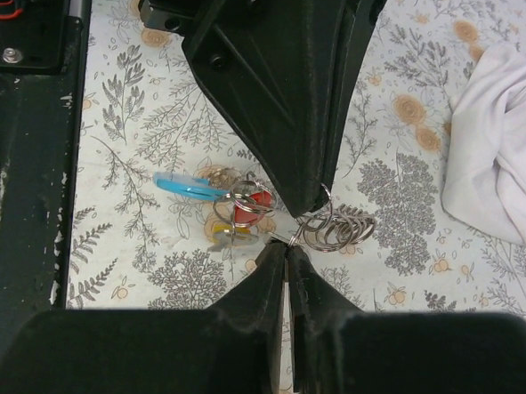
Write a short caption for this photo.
Robot gripper over a floral-patterned surface
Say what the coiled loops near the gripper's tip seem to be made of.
They seem to be made of thin metal wire.
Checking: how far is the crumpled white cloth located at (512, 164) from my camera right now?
365 millimeters
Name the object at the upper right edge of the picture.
A crumpled white cloth
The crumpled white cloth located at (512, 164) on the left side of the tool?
nope
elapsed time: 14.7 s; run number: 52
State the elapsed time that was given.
The elapsed time given is 14.7 s.
